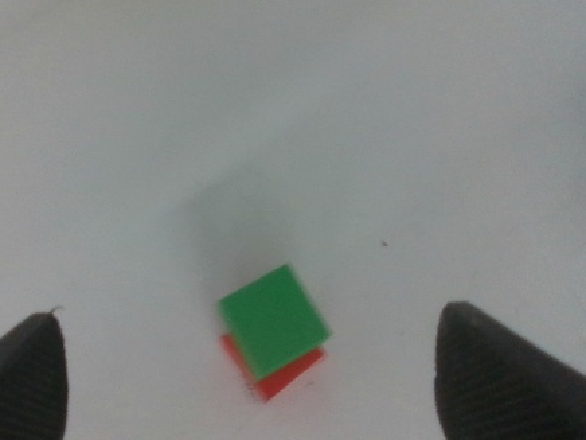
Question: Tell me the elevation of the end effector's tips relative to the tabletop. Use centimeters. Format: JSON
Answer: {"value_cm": 34.4}

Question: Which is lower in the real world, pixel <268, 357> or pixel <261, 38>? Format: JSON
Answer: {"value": "pixel <261, 38>"}

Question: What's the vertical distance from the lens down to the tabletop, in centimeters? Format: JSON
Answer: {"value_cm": 46.5}

